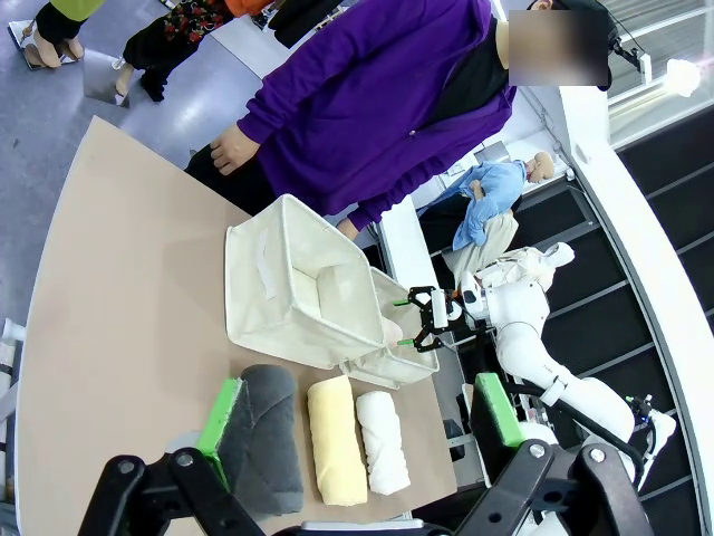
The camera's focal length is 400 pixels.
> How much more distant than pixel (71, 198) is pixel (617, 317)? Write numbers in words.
Three hundred forty-eight centimetres.
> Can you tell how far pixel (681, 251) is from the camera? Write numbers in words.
Three hundred forty-two centimetres.
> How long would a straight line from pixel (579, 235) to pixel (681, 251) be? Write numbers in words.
One hundred twenty-eight centimetres.
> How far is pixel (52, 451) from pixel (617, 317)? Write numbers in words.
Four hundred eighty-six centimetres.
